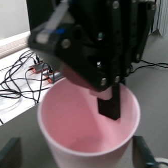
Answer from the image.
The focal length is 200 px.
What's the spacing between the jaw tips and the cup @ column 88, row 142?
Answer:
It's 6.6cm.
